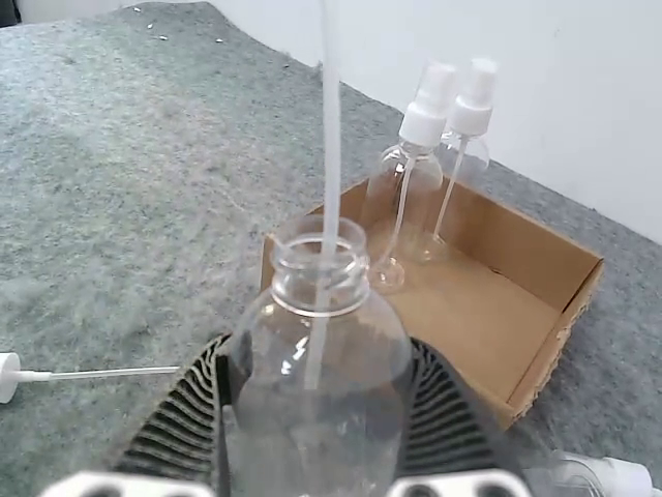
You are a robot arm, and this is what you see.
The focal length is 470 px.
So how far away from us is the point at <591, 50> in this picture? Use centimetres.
40.3 centimetres
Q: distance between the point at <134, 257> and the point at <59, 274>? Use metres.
0.048 metres
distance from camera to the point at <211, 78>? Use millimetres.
533 millimetres
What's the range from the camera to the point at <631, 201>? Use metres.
0.440 metres
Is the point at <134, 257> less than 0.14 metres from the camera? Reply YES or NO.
NO
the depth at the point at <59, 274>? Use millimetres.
311 millimetres
